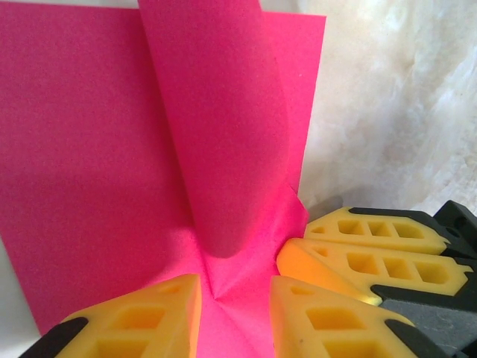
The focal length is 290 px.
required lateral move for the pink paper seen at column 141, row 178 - left
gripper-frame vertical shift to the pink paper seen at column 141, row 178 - up by 4 centimeters
